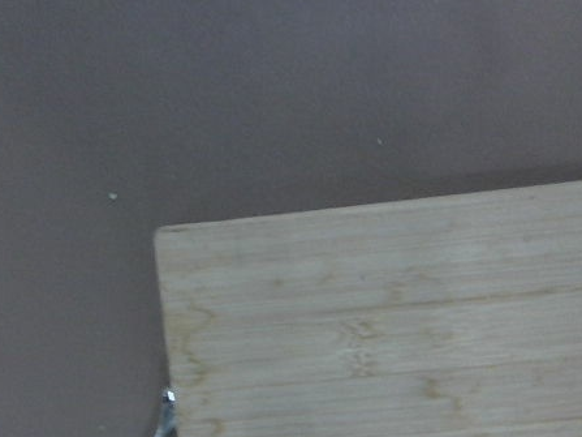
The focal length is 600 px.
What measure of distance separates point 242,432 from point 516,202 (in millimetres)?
142

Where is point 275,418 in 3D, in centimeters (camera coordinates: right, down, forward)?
(-0.6, 8.0, 24.1)

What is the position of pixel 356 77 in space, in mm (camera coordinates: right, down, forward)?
(27, -58, 249)

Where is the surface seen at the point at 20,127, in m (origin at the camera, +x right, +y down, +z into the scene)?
(-0.114, -0.038, 0.250)

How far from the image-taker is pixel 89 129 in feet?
0.821

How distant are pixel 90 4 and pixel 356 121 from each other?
121 mm

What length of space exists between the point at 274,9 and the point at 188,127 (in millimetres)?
60

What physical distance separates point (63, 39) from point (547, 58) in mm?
200

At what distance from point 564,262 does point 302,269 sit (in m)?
0.102

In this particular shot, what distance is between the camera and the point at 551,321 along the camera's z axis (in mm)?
240

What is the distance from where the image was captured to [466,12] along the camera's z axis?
0.248 metres

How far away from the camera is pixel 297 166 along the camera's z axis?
25.0 centimetres

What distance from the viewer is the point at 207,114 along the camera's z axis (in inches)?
9.83

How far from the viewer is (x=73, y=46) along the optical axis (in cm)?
24.9

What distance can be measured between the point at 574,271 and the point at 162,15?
196mm

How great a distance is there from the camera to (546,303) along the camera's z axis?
0.785 ft

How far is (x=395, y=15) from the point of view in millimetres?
248

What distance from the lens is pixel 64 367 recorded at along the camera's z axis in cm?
25.2
